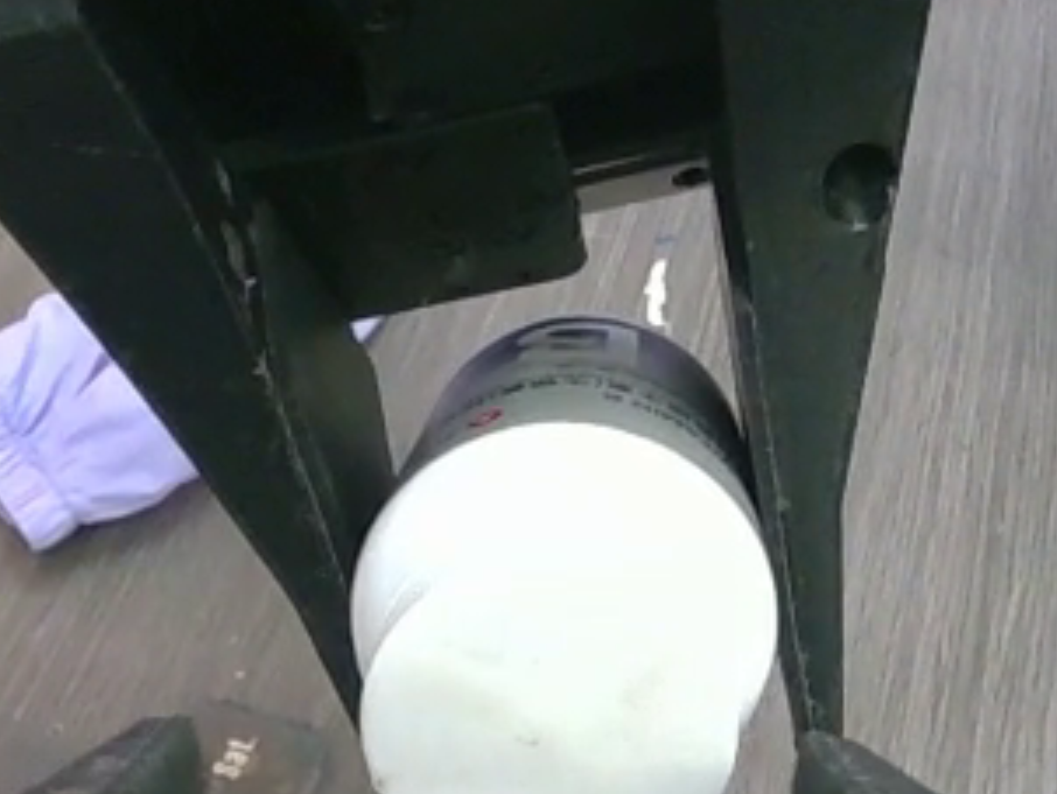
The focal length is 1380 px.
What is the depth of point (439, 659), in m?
0.138
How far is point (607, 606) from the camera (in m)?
0.137
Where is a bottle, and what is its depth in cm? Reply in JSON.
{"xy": [561, 613], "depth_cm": 13.5}
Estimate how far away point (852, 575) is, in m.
0.389
